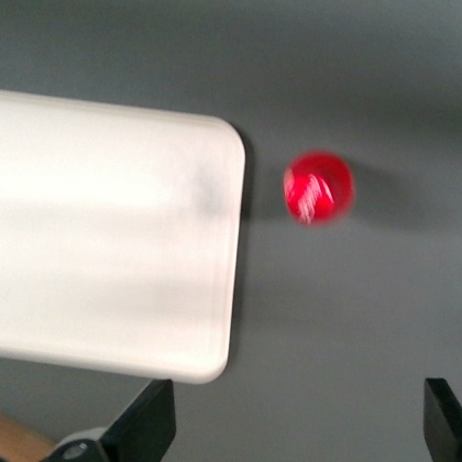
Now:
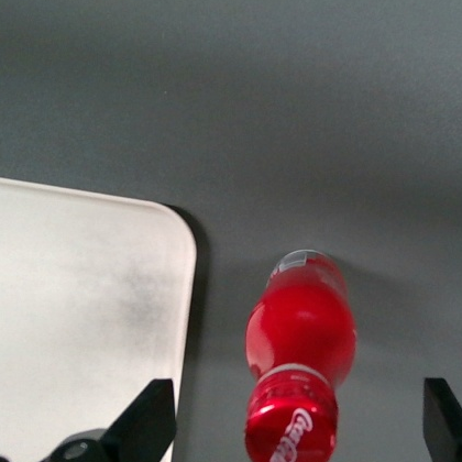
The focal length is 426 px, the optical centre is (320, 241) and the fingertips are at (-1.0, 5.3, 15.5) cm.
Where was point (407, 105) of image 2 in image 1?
[396, 39]
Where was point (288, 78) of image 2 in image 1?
[307, 24]
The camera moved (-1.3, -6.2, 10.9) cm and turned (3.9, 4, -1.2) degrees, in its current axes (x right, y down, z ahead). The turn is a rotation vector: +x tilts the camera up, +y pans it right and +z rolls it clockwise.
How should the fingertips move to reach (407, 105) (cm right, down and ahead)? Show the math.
Same point in image 1: (396, 39)
Lens distortion: small
With the camera's turn undone = (396, 39) rotated by (-3.9, -4, 1.2) degrees = (368, 77)
Disparity in x = 368 - 407 = -39 px
Pixels from centre = 368 - 320 = 48 px
Depth = (focal length * move right - pixels from centre * move ahead) / disparity = (426 * (-1.3) - 48 * 10.9) / (-39) = (-553.8 - 523.2) / (-39) = -1077 / (-39) = 27.6 cm
Right of the camera = (x - centre x) * depth / focal length = (407 - 320) * 27.6 / 426 = 5.6 cm
Down from the camera = (y - centre y) * depth / focal length = (105 - 241) * 27.6 / 426 = -8.8 cm
From the fingertips = (right, down, depth) - fingertips = (5.6, -8.8, 27.6) - (-1.0, 5.3, 15.5) = (6.6, -14.1, 12.1) cm
Between the fingers? no
